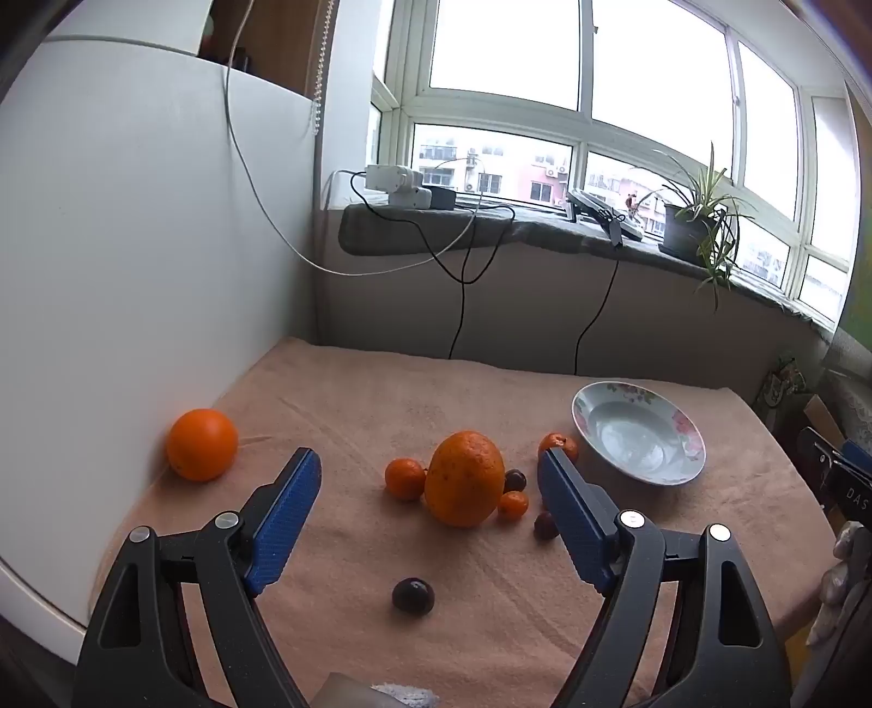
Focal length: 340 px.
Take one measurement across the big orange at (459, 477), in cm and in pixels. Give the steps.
True size ≈ 5.6 cm
Edges: (428, 470), (503, 488)
Size in the image = √((503 − 428)² + (488 − 470)²) = 77 px
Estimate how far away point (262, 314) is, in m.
0.42
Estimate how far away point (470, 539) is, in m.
0.23
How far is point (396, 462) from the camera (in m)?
0.27
